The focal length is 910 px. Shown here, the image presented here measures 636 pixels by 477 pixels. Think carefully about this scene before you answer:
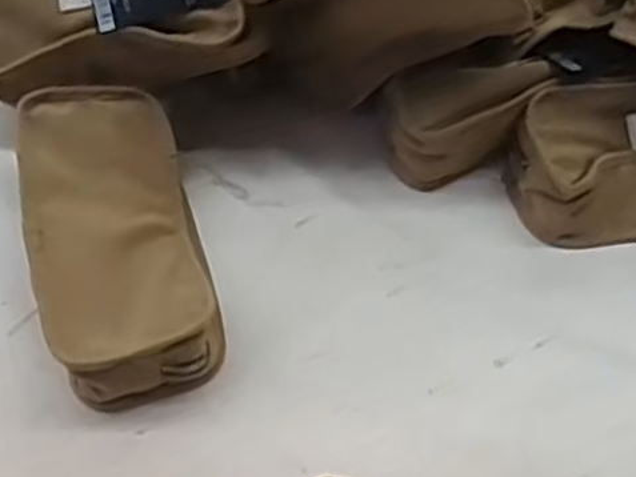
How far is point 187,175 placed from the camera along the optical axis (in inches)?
22.58

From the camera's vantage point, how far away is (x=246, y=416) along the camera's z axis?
48.6 centimetres

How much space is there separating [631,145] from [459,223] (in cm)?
12.4

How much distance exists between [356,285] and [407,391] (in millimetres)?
73

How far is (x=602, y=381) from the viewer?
1.672ft

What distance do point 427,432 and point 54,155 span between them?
10.13 inches

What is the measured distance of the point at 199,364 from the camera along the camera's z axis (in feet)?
1.557

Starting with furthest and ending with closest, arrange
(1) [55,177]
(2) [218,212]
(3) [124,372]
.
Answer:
1. (2) [218,212]
2. (1) [55,177]
3. (3) [124,372]

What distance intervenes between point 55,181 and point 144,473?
0.550ft

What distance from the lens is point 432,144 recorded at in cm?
55.6

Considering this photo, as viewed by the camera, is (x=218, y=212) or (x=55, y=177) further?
(x=218, y=212)

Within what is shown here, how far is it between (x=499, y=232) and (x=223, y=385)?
0.650 feet

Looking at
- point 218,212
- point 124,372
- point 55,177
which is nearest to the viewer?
point 124,372

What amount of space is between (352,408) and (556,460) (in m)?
0.111

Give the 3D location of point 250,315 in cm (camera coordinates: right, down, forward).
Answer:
(-3.9, 4.4, 52.4)

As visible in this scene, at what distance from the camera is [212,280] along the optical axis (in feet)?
1.745

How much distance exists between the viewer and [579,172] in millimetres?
545

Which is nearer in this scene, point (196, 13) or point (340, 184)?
point (196, 13)

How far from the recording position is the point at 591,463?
476mm

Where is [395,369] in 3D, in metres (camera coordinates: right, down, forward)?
(0.043, 0.073, 0.506)

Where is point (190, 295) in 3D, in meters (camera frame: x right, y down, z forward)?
(-0.068, 0.030, 0.485)

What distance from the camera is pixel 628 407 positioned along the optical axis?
502 mm

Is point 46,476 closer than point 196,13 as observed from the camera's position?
Yes
